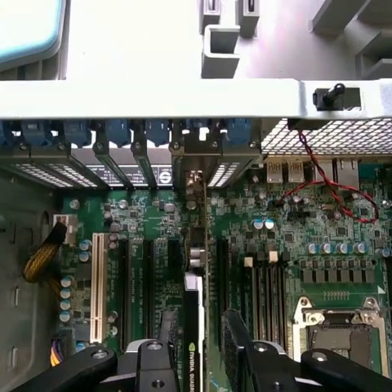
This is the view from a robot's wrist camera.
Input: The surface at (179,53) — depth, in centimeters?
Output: 31.5 cm.
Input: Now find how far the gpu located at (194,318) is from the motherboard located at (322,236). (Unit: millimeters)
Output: 143 mm.
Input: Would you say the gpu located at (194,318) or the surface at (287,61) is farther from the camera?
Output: The surface at (287,61).
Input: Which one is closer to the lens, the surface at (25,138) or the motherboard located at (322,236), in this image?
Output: The surface at (25,138).
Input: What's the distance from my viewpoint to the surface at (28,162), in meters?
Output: 0.175 m.
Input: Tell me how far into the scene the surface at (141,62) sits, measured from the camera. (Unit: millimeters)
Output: 310 mm.
